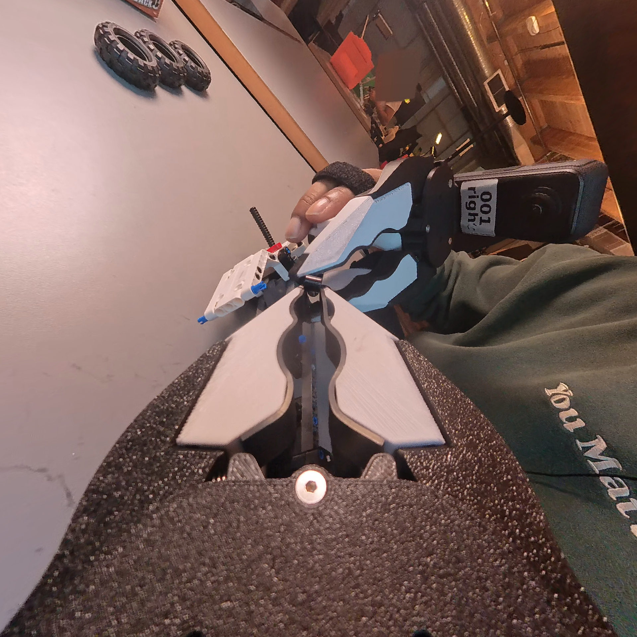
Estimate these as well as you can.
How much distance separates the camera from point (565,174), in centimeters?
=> The depth is 15 cm.
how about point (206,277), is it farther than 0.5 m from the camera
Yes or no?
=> no
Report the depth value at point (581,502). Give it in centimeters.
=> 20 cm or so.
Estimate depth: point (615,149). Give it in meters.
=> Around 3.10 m.
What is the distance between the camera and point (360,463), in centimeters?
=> I'd say 7 cm.
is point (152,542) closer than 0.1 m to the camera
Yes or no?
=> yes
